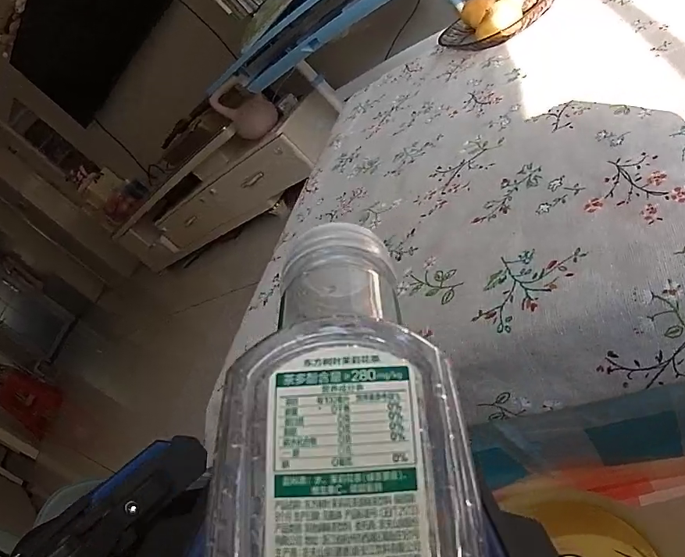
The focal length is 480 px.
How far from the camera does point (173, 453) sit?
167 mm

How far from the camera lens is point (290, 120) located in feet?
5.27

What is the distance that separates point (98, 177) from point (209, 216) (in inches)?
47.96

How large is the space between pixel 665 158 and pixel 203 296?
197.4 centimetres

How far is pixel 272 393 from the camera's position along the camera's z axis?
9.9 cm

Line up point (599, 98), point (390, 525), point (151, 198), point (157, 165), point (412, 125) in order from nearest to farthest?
point (390, 525) → point (599, 98) → point (412, 125) → point (151, 198) → point (157, 165)

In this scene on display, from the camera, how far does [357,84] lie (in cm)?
152.0

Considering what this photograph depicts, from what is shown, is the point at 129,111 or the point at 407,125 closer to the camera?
the point at 407,125

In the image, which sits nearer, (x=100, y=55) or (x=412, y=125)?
(x=412, y=125)

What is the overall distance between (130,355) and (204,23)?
1.68 m

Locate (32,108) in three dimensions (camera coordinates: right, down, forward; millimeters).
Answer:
(-1981, -1192, 2521)

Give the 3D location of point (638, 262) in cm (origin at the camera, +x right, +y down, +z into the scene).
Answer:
(11.4, -1.1, 16.1)

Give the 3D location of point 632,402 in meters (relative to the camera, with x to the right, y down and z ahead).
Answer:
(0.120, 0.047, 0.167)

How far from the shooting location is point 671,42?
0.24 meters

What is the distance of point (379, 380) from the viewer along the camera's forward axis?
3.91 inches

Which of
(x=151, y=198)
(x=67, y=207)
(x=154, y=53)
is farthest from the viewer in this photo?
(x=67, y=207)

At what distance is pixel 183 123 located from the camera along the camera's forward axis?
1915 mm

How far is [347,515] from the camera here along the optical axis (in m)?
0.08

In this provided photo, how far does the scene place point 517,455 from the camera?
248mm

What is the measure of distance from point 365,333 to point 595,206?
15.0 cm

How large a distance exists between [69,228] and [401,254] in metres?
4.08

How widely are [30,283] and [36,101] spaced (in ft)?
7.80

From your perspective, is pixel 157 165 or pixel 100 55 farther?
pixel 157 165
